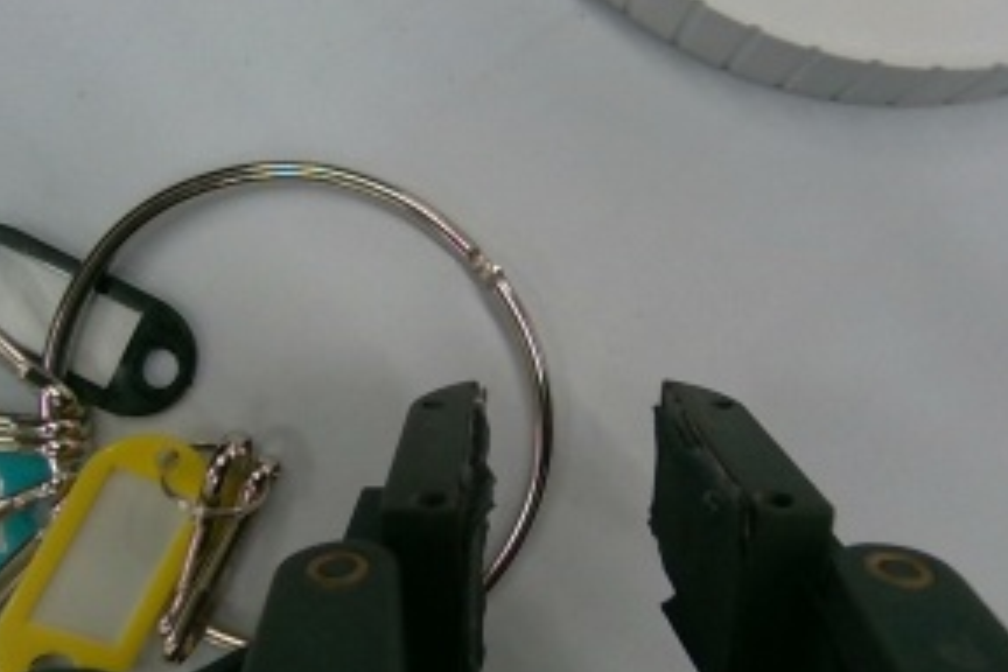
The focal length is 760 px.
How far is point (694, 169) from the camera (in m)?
0.136
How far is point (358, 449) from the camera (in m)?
0.138
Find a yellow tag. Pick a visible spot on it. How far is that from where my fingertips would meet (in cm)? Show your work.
Where the fingertips would meet: pixel (566, 446), depth ≈ 11.2 cm
Yellow tag: pixel (82, 610), depth ≈ 12.4 cm
Ahead = object depth - fingertip depth = 12.4 - 11.2 = 1.2 cm
Right of the fingertips ≈ -7.9 cm
Down from the fingertips ≈ 2.8 cm
Straight-line distance = sqrt(ahead^2 + right^2 + down^2) = sqrt(1.2^2 + (-7.9)^2 + 2.8^2) = 8.5 cm
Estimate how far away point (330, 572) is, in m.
0.072
